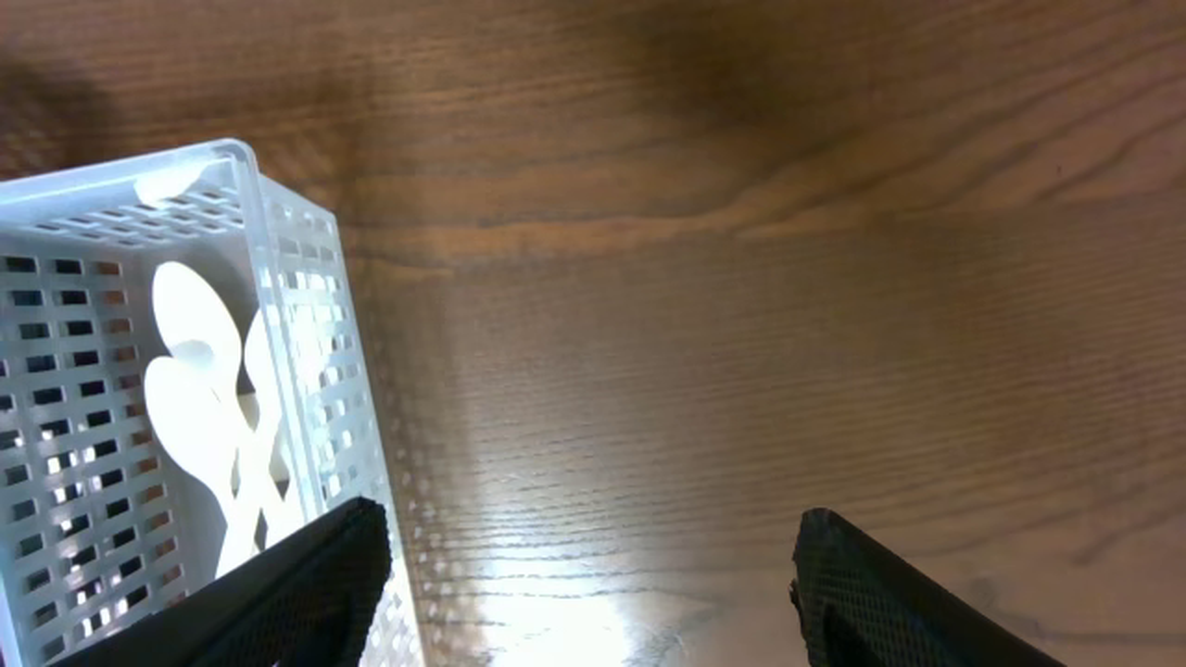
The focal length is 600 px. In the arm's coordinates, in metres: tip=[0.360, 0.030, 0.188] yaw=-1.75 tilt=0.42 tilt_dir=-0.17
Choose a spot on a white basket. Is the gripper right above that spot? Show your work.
White basket: pixel (104, 512)
Going straight down, the gripper lands at: (591, 400)
Error right in the picture ≈ -0.211 m
Error up in the picture ≈ -0.046 m
Picture right, in the arm's axes = (cos(yaw), sin(yaw)) = (cos(-1.75), sin(-1.75)) = (-0.178, -0.984)
Picture up, in the arm's axes = (-sin(yaw), cos(yaw)) = (0.984, -0.178)
Move = error right × picture right + error up × picture up = -0.211 × (-0.178, -0.984) + (-0.046) × (0.984, -0.178) = (-0.008, 0.216) m
Goal = tip + move = (0.360, 0.030) + (-0.008, 0.216) = (0.352, 0.246) m
Distance to move = √((-0.008)² + 0.216²) = 0.216 m
Lined up (within 0.02 m)? 0.216 ≥ 0.02, so no
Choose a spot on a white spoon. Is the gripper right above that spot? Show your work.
White spoon: pixel (191, 428)
Going straight down, the gripper lands at: (591, 400)
Error right in the picture ≈ -0.192 m
Error up in the picture ≈ -0.014 m
Picture right, in the arm's axes = (cos(yaw), sin(yaw)) = (cos(-1.75), sin(-1.75)) = (-0.178, -0.984)
Picture up, in the arm's axes = (-sin(yaw), cos(yaw)) = (0.984, -0.178)
Move = error right × picture right + error up × picture up = -0.192 × (-0.178, -0.984) + (-0.014) × (0.984, -0.178) = (0.020, 0.191) m
Goal = tip + move = (0.360, 0.030) + (0.020, 0.191) = (0.380, 0.221) m
Distance to move = √(0.020² + 0.191²) = 0.192 m
Lined up (within 0.02 m)? 0.192 ≥ 0.02, so no
